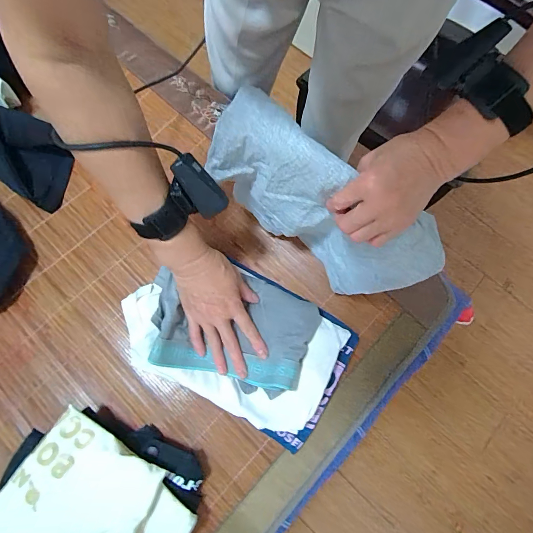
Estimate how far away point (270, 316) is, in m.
0.44
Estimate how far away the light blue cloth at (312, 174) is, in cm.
41.4
